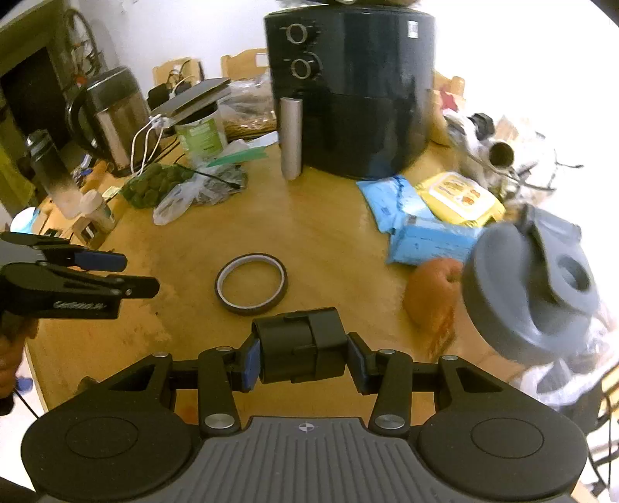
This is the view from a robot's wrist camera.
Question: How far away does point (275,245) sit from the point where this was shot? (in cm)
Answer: About 38.6 centimetres.

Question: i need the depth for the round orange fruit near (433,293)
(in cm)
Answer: About 25.5 centimetres.

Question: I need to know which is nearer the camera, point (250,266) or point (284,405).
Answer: Point (284,405).

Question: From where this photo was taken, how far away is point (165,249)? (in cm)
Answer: About 40.5 centimetres.

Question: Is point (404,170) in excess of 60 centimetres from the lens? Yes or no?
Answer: No.

